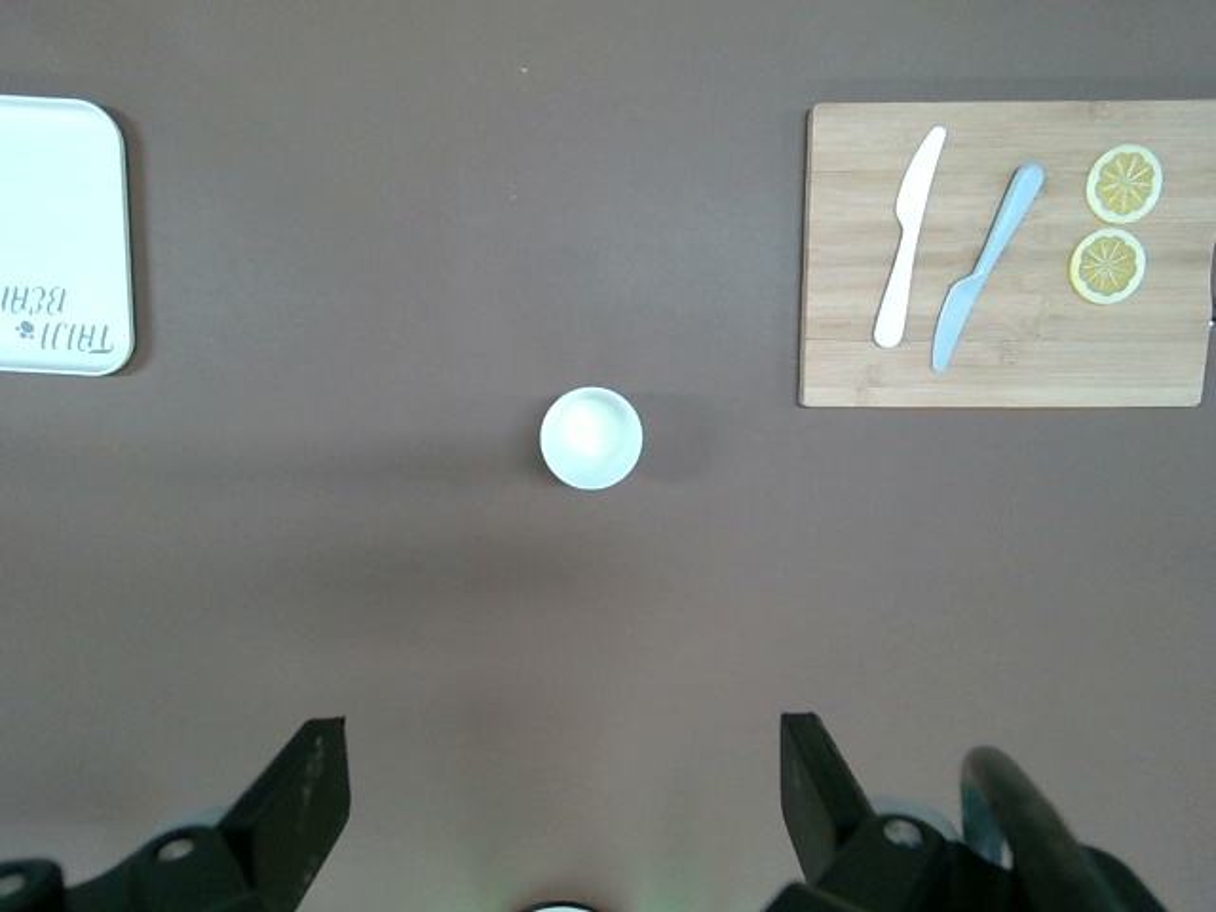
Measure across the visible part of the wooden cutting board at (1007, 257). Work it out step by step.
Real size ≈ 23.9 cm
Edge pixels: (1007, 103), (1007, 405)
Apparent size = 405 - 103 = 302 px
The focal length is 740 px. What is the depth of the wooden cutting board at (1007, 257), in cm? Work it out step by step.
Depth = focal length · real size / apparent size = 740 · 23.9 / 302 = 58.6 cm
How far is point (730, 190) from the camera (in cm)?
59.8
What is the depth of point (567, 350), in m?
0.621
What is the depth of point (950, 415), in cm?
62.2
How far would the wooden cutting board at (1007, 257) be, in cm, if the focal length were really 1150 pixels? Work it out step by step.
Depth = focal length · real size / apparent size = 1150 · 23.9 / 302 = 91.0 cm
